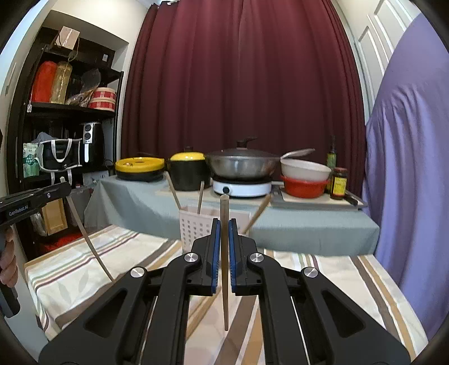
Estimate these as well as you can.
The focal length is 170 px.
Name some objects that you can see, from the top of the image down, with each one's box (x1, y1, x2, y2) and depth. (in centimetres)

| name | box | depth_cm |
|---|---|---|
| black air fryer | [80, 122, 105, 167] | 86.5 |
| green glass bottle | [326, 135, 337, 193] | 64.9 |
| large silver wok | [205, 138, 314, 181] | 59.9 |
| black pot yellow lid | [170, 152, 205, 161] | 76.6 |
| black pot yellow lid | [115, 157, 165, 173] | 84.4 |
| dark glass jar | [330, 167, 348, 200] | 57.7 |
| red plastic bowl | [281, 175, 328, 198] | 62.1 |
| white portable stove | [212, 176, 271, 198] | 62.6 |
| white perforated basket | [179, 206, 250, 253] | 42.7 |

